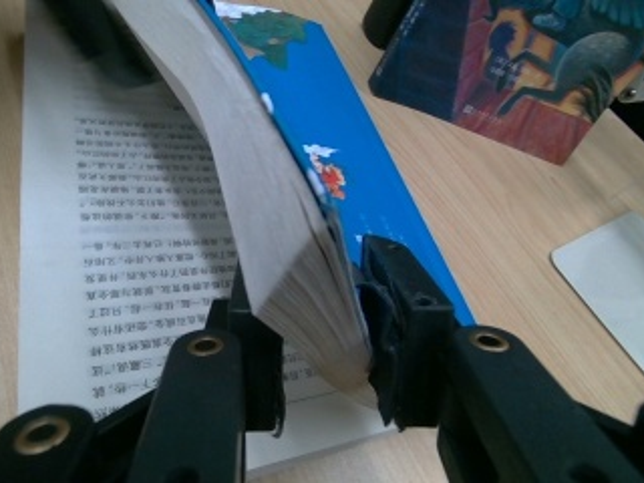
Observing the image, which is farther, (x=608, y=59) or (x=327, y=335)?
(x=608, y=59)

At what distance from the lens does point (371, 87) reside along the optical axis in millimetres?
312

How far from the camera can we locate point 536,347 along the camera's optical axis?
240 mm

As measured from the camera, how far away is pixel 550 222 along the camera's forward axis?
1.016ft

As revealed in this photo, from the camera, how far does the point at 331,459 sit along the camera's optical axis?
0.538ft

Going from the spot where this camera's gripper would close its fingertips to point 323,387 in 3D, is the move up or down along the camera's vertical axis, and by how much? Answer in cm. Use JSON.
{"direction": "down", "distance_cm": 5.1}

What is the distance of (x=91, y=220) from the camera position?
0.575 feet

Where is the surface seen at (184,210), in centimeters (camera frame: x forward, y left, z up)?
(19.6, 6.4, 1.4)

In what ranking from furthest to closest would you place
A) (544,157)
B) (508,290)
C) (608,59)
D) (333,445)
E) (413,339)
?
(544,157) → (608,59) → (508,290) → (333,445) → (413,339)

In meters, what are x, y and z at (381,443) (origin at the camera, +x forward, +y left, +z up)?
(0.176, -0.023, -0.080)

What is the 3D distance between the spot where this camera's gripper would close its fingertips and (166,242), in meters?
0.097

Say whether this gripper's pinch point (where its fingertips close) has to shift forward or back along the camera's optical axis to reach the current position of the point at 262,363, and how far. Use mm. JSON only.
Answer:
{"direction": "back", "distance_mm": 34}

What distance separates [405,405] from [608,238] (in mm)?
306

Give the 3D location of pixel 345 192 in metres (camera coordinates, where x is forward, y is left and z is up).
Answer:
(0.195, -0.010, 0.022)

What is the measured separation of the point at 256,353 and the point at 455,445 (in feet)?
0.120

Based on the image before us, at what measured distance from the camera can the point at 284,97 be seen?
217 mm

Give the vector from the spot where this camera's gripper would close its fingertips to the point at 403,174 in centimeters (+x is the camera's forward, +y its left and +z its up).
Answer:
(16.3, -5.1, 4.8)

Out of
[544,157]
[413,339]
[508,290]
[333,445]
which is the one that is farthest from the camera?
[544,157]

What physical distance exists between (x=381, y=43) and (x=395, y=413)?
1.081 feet

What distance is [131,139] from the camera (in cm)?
20.7

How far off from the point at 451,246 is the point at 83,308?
0.193 meters

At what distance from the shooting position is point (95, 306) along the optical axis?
15.7 cm

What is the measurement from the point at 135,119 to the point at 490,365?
8.08 inches

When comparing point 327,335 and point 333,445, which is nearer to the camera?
point 327,335

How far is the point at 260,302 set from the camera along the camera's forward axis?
0.077 m

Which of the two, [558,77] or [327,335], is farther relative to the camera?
[558,77]

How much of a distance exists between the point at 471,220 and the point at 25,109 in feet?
0.820
